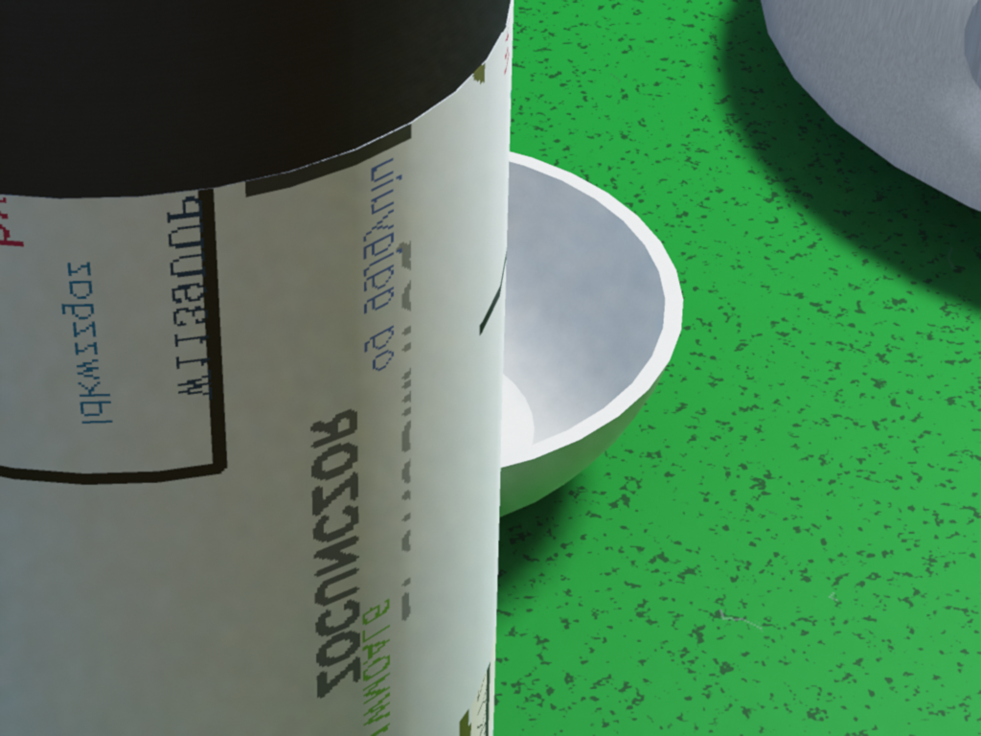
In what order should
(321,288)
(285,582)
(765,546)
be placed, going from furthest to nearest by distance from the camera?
(765,546) → (285,582) → (321,288)

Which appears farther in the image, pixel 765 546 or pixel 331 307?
pixel 765 546

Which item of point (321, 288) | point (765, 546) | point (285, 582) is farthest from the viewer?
point (765, 546)

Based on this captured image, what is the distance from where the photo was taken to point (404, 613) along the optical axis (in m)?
0.313

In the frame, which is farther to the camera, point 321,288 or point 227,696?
point 227,696

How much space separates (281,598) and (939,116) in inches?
11.54

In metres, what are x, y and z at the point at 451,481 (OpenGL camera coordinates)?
(-0.004, -0.013, -0.310)

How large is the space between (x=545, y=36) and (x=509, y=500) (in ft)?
0.629

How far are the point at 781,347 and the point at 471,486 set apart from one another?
20.0cm

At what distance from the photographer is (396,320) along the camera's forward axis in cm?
28.7

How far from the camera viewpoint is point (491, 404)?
318mm

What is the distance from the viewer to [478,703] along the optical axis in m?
0.343

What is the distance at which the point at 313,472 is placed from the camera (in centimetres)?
29.0

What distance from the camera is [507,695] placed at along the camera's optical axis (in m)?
0.430

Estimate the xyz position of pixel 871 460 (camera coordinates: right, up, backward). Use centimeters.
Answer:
(6.8, -1.7, -48.0)

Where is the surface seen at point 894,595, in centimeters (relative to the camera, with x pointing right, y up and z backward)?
(6.8, -3.8, -45.1)

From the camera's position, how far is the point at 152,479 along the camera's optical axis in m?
0.283

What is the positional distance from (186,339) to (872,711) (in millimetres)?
190

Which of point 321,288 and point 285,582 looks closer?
point 321,288

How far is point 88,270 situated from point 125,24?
28mm

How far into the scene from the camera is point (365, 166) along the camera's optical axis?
0.891 ft

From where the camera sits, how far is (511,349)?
1.621 ft

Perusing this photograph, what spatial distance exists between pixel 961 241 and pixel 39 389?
29.9 cm
